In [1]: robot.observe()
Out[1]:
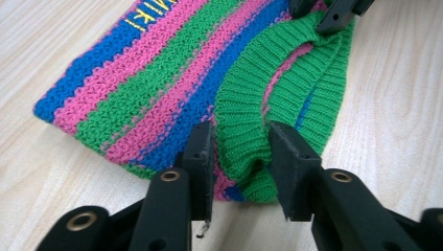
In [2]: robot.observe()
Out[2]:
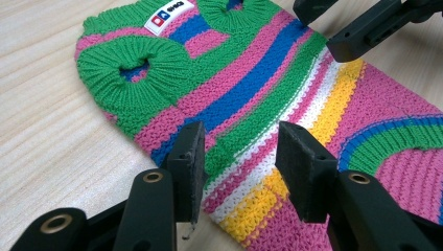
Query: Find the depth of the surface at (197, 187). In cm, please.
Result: 7.7 cm
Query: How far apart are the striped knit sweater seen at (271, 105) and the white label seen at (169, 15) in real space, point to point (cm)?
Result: 9.7 cm
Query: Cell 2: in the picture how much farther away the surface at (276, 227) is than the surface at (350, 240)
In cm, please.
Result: 3.5 cm
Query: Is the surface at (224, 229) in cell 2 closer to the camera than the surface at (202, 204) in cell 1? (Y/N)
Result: N
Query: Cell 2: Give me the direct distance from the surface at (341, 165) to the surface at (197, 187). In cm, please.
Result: 9.5 cm
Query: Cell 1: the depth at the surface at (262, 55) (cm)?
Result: 11.7 cm
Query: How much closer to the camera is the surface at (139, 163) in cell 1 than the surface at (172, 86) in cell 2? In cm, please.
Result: 4.5 cm
